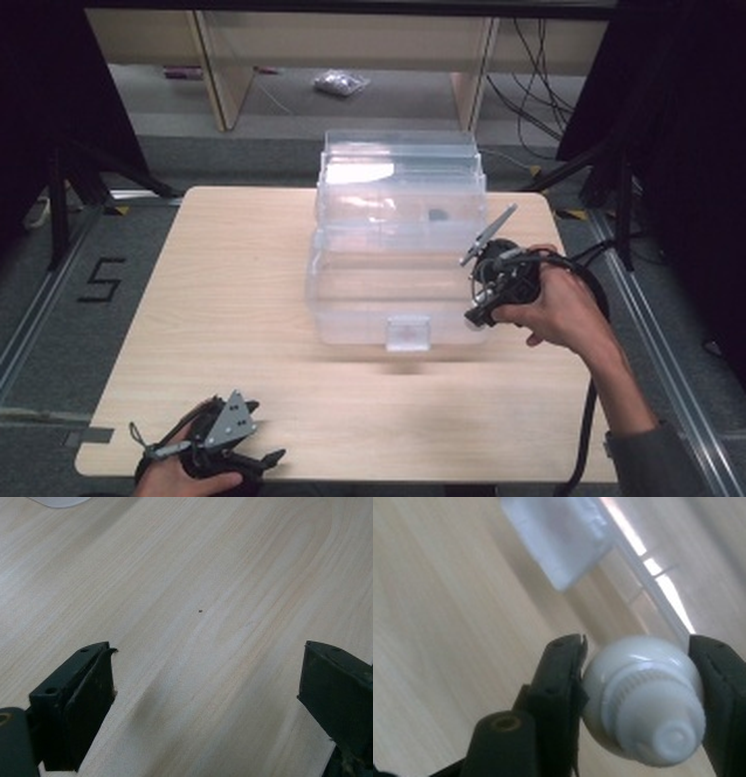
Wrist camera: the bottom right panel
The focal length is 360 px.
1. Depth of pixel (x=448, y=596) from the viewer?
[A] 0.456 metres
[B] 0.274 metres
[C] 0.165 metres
B
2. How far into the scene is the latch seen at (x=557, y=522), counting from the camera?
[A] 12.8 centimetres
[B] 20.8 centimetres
B
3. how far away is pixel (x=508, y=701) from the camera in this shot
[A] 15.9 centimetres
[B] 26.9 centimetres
B
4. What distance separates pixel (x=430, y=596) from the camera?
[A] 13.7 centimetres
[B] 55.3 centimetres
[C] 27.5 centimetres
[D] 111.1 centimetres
C
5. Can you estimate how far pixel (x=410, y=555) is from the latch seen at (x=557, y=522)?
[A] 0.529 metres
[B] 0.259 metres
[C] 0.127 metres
C
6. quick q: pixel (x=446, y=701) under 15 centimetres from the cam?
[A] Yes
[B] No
B
